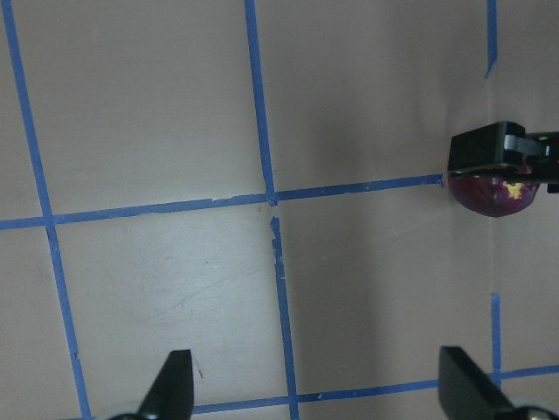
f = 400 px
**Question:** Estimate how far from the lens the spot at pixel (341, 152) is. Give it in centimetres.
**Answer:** 42.8

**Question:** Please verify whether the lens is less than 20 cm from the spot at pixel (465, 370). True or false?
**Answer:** True.

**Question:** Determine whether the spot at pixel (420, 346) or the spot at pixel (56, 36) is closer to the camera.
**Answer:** spot at pixel (56, 36)

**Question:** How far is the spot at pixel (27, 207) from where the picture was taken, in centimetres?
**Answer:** 43.0

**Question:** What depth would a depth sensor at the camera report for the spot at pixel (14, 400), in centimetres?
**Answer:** 46.6

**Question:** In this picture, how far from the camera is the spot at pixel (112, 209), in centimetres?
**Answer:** 43.3

